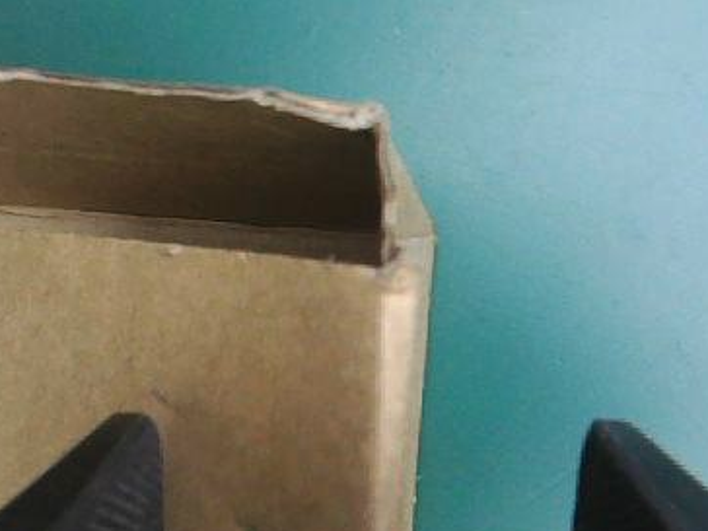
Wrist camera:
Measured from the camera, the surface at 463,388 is 215 mm away.
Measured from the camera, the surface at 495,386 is 214 mm away.
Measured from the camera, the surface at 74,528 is 91 mm away.
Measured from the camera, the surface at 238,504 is 125 mm away.
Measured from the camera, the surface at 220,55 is 220 mm away.
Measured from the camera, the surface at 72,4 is 224 mm away.
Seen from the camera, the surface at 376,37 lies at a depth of 214 mm.
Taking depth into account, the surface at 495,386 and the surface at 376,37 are 82 mm apart.
